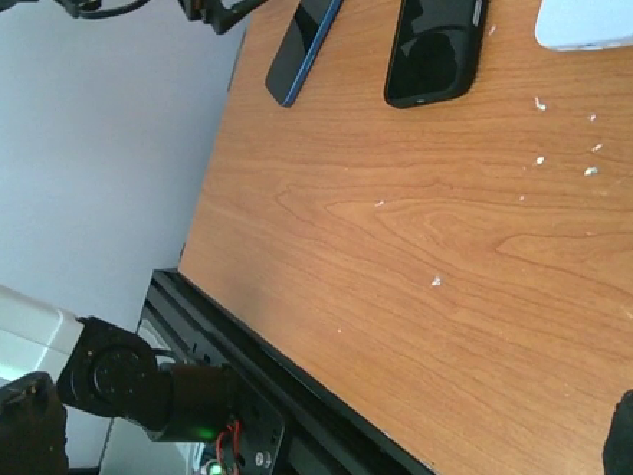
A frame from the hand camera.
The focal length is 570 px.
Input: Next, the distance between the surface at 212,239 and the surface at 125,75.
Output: 24.6 centimetres.
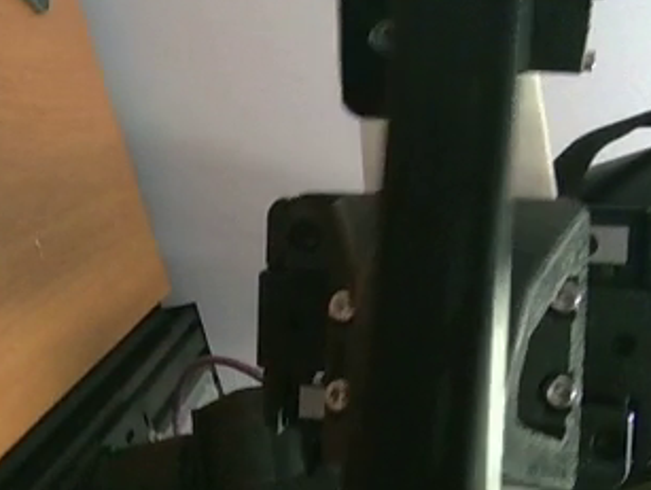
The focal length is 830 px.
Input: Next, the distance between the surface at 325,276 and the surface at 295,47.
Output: 57.6 centimetres.
